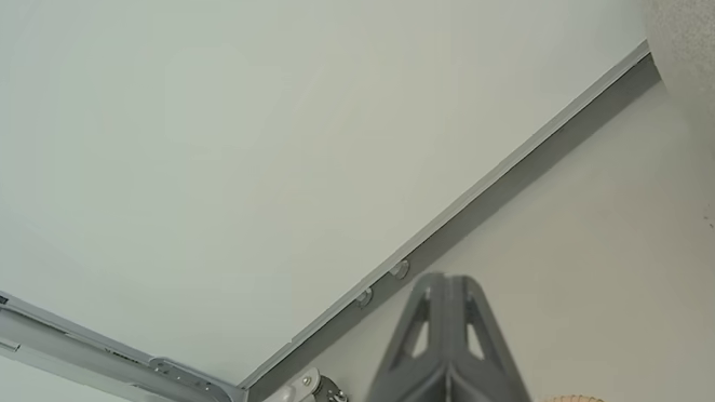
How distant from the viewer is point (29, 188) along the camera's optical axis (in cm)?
74.7

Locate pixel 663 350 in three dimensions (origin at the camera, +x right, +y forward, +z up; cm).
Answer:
(30.8, 48.4, -15.0)

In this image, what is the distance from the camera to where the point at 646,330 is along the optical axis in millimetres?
511

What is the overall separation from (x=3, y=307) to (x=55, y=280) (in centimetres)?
9.1

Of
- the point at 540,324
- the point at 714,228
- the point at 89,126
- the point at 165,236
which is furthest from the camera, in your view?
the point at 165,236

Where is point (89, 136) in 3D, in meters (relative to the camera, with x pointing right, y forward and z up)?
(-0.329, 0.711, 0.078)

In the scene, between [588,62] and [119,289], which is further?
[119,289]

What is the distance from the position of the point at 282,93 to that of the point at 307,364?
0.543 meters

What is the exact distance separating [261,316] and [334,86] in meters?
0.418

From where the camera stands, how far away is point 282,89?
26.95 inches

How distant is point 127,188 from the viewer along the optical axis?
75.6 cm

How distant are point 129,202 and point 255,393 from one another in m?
0.463

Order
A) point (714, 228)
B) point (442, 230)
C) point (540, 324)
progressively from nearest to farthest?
1. point (714, 228)
2. point (540, 324)
3. point (442, 230)

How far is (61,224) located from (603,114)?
2.573 ft

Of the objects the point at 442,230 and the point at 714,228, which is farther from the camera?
the point at 442,230

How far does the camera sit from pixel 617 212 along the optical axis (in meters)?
0.628

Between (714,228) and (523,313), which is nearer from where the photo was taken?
(714,228)

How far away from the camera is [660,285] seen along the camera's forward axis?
526 millimetres

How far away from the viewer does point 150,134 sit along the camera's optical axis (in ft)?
2.338

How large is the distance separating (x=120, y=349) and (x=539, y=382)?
0.691 meters

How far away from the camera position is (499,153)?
2.443 feet

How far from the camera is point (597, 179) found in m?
0.684

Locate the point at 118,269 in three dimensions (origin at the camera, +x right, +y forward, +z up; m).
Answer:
(-0.351, 0.830, -0.104)
